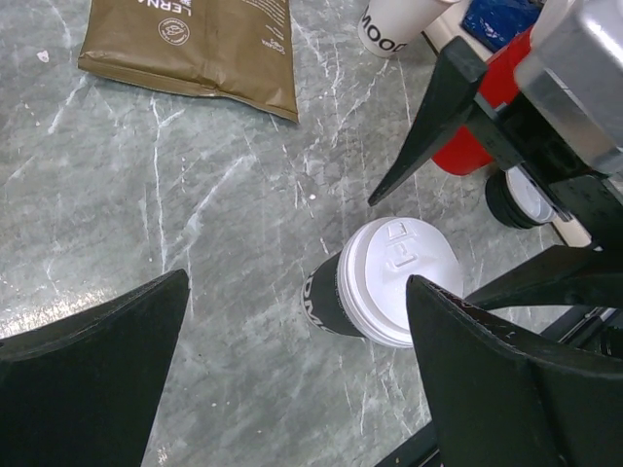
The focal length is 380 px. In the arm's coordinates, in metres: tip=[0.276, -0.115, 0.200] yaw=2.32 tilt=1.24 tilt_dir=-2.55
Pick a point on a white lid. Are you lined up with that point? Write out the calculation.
White lid: pixel (392, 248)
Spot straight below the gripper: (205, 323)
Gap right in the picture ≈ 0.095 m
Gap up in the picture ≈ 0.042 m
Picture right, in the arm's axes = (cos(yaw), sin(yaw)) = (cos(2.32), sin(2.32)) = (-0.681, 0.732)
Picture up, in the arm's axes = (-sin(yaw), cos(yaw)) = (-0.732, -0.681)
Move = gap right × picture right + gap up × picture up = 0.095 × (-0.681, 0.732) + 0.042 × (-0.732, -0.681) = (-0.095, 0.041) m
Goal = tip + move = (0.276, -0.115) + (-0.095, 0.041) = (0.181, -0.074) m
Length of the move = √((-0.095)² + 0.041²) = 0.103 m
Lined up (within 0.02 m)? 0.103 ≥ 0.02, so no
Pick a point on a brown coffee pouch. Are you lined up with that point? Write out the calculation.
Brown coffee pouch: pixel (189, 48)
Spot straight below the gripper: (205, 323)
Gap right in the picture ≈ -0.045 m
Gap up in the picture ≈ 0.234 m
Picture right, in the arm's axes = (cos(yaw), sin(yaw)) = (cos(2.32), sin(2.32)) = (-0.681, 0.732)
Picture up, in the arm's axes = (-sin(yaw), cos(yaw)) = (-0.732, -0.681)
Move = gap right × picture right + gap up × picture up = -0.045 × (-0.681, 0.732) + 0.234 × (-0.732, -0.681) = (-0.141, -0.192) m
Goal = tip + move = (0.276, -0.115) + (-0.141, -0.192) = (0.135, -0.307) m
Length of the move = √((-0.141)² + (-0.192)²) = 0.238 m
Lined up (within 0.02 m)? 0.238 ≥ 0.02, so no
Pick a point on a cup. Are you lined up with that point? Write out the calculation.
Cup: pixel (390, 23)
Spot straight below the gripper: (205, 323)
Gap right in the picture ≈ 0.165 m
Gap up in the picture ≈ 0.341 m
Picture right, in the arm's axes = (cos(yaw), sin(yaw)) = (cos(2.32), sin(2.32)) = (-0.681, 0.732)
Picture up, in the arm's axes = (-sin(yaw), cos(yaw)) = (-0.732, -0.681)
Move = gap right × picture right + gap up × picture up = 0.165 × (-0.681, 0.732) + 0.341 × (-0.732, -0.681) = (-0.362, -0.111) m
Goal = tip + move = (0.276, -0.115) + (-0.362, -0.111) = (-0.086, -0.226) m
Length of the move = √((-0.362)² + (-0.111)²) = 0.379 m
Lined up (within 0.02 m)? 0.379 ≥ 0.02, so no
